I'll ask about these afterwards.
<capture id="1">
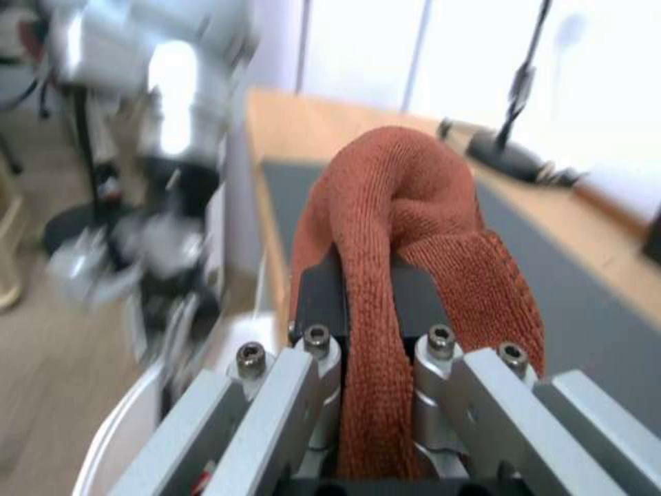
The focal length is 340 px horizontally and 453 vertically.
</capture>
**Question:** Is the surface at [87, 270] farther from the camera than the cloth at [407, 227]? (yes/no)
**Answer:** yes

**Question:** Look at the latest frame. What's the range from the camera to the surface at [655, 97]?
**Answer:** 62 centimeters

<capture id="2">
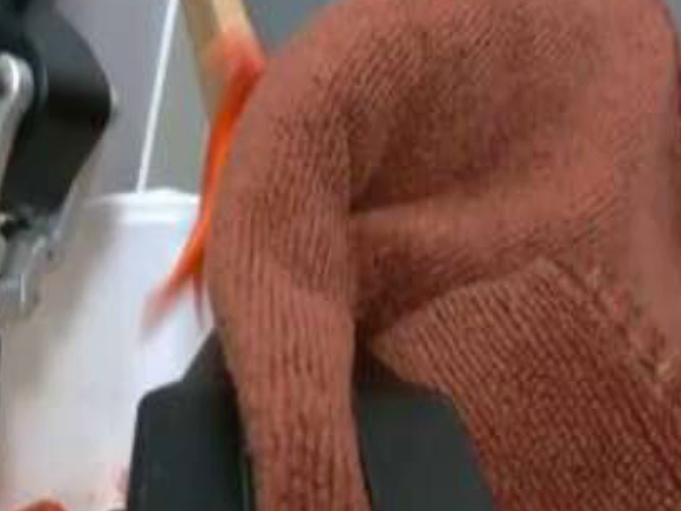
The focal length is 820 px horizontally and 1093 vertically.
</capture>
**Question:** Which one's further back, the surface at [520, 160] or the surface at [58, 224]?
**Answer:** the surface at [58, 224]

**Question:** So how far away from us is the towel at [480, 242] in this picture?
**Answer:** 13 centimeters

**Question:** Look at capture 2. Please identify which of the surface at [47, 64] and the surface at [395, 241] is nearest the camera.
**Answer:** the surface at [395, 241]

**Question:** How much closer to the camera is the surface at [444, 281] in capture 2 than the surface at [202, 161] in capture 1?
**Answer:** 12 centimeters

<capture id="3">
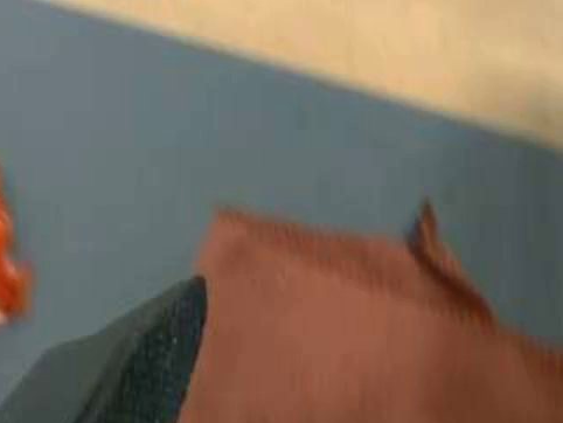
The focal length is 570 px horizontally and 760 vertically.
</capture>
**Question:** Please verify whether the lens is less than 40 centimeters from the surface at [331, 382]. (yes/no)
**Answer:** yes

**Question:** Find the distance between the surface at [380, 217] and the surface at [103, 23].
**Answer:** 22 centimeters

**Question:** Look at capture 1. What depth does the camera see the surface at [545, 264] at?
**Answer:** 44 centimeters

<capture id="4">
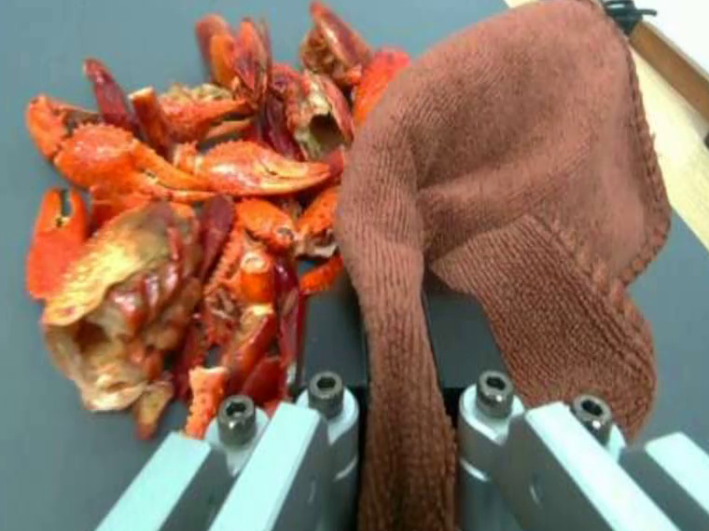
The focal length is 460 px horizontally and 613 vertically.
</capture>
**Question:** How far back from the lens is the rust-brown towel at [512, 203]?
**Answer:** 13 centimeters

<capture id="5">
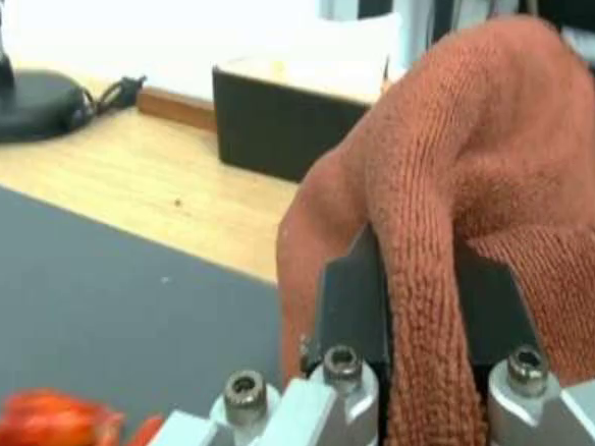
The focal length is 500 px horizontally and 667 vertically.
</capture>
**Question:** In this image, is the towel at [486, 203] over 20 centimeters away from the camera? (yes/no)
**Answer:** no

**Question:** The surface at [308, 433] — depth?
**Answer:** 7 centimeters

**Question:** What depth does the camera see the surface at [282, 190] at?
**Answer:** 53 centimeters

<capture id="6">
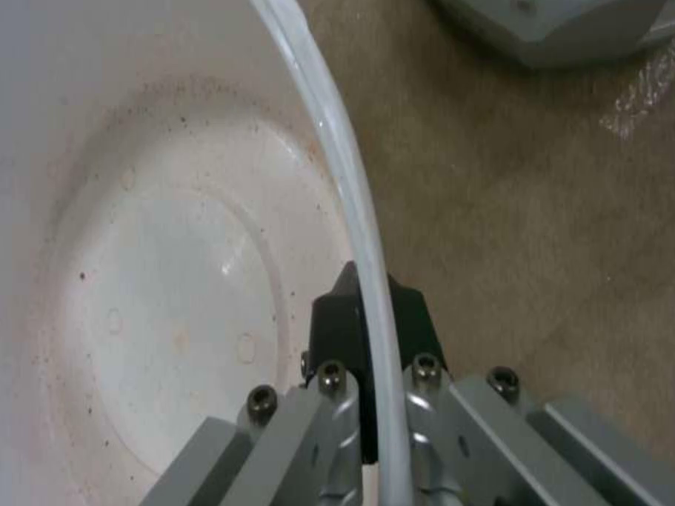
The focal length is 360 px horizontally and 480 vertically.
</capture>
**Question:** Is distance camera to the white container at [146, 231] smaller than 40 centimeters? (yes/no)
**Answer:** yes

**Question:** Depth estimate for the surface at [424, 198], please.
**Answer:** 66 centimeters

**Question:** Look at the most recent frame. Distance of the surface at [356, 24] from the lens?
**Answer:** 69 centimeters

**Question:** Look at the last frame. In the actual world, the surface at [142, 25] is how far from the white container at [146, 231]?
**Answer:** 8 centimeters

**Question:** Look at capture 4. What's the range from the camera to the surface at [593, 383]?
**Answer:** 13 centimeters

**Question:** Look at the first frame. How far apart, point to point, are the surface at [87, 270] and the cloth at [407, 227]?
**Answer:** 20 centimeters

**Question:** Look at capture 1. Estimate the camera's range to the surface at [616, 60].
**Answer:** 68 centimeters

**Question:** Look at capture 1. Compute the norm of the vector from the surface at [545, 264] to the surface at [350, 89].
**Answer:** 95 centimeters

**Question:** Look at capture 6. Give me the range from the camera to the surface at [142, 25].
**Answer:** 17 centimeters

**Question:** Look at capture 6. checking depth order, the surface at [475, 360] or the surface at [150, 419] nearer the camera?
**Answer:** the surface at [150, 419]

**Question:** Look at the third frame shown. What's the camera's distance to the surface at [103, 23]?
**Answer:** 40 centimeters

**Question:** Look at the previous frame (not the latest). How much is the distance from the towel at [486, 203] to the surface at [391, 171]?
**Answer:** 3 centimeters

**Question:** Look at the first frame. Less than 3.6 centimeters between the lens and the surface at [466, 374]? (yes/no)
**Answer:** no

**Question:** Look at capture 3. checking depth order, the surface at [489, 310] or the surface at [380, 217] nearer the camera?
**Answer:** the surface at [489, 310]

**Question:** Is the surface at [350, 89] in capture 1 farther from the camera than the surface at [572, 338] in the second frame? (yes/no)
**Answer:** yes

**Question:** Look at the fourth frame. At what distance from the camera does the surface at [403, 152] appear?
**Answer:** 11 centimeters

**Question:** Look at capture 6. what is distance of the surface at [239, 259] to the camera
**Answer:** 20 centimeters

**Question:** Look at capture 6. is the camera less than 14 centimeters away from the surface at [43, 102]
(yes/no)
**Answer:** no

